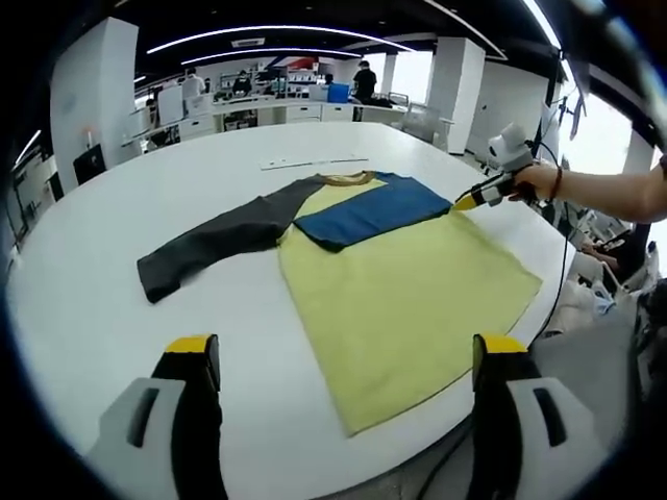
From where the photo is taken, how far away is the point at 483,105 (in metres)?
3.586

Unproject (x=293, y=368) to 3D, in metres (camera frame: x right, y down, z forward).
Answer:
(-0.044, 0.109, 0.168)

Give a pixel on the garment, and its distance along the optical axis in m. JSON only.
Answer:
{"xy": [401, 286], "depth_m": 0.250}

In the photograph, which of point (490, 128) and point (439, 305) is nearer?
point (439, 305)

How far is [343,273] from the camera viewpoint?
0.259m

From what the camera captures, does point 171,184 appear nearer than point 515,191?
No

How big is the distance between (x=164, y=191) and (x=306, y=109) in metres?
2.137

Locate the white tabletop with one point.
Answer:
[94, 271]

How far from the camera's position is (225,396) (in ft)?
0.444

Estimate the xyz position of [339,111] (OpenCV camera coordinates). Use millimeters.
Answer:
(-47, -1535, 2228)

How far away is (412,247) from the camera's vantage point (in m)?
0.307

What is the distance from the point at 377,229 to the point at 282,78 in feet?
20.318

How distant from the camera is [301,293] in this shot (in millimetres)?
233

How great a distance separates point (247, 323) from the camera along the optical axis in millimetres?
196

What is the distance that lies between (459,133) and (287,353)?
4.997 meters

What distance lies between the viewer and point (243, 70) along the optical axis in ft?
13.634

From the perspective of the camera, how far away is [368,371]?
172 millimetres

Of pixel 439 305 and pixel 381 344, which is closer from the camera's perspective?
pixel 381 344

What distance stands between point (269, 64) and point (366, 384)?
693.7cm
